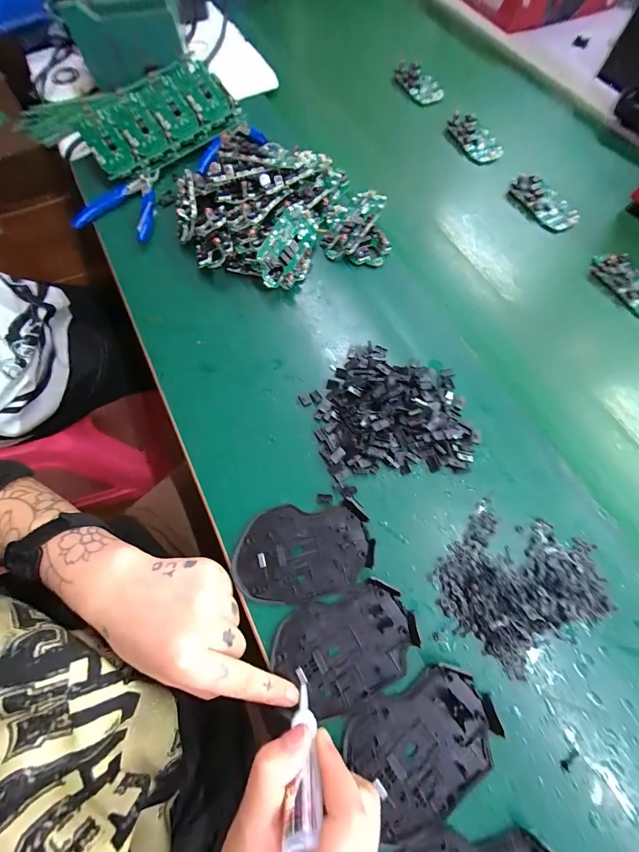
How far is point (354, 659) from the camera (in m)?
0.231
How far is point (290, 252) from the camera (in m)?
0.343
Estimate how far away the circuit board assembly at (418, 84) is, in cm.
49.0
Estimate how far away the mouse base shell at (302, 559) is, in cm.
26.4
